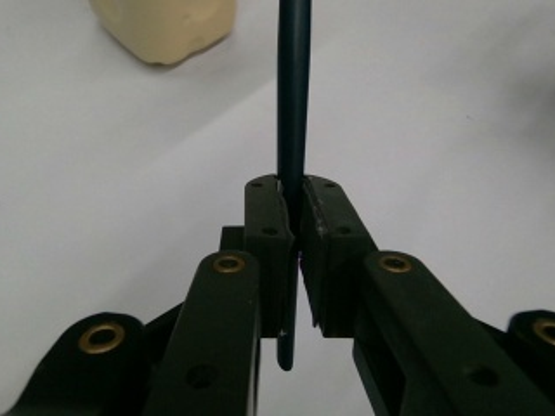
Estimate the distance between the camera and the point at (162, 97). Give it in centimetres. Return JSON.
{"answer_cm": 24.5}
Please compute the straight-line distance between the point at (162, 97) and the point at (45, 146). Give it in centimetres. Return JSON.
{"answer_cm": 7.6}
ok so the point at (502, 99) and the point at (45, 146), which one is further away from the camera in this shot
Return JSON.
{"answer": "point at (502, 99)"}
